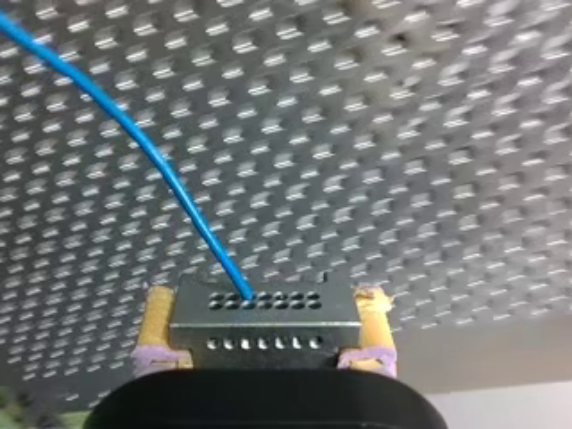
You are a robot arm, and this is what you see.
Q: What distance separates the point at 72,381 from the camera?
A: The camera is 15.8 in from the point at 72,381.
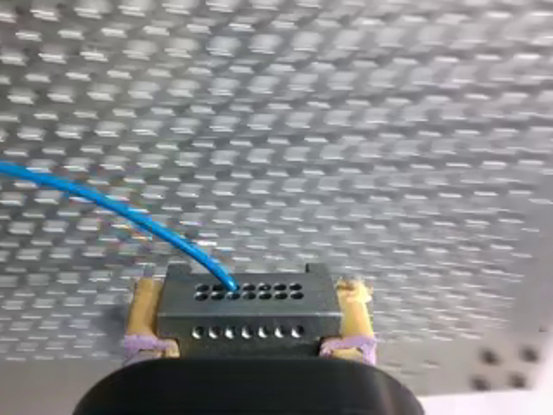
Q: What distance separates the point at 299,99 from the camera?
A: The camera is 9.8 in from the point at 299,99.
